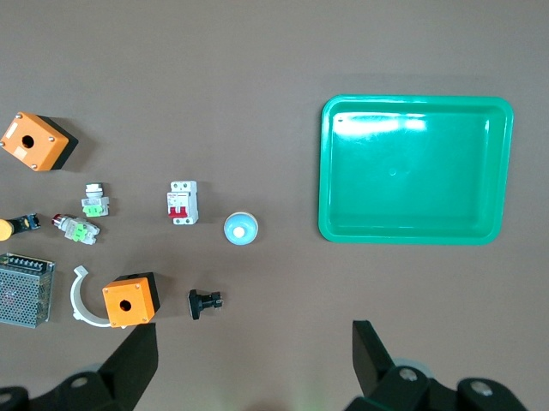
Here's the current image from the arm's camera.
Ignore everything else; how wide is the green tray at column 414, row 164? 33.1 centimetres.
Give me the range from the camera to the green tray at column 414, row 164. 61.3 centimetres.
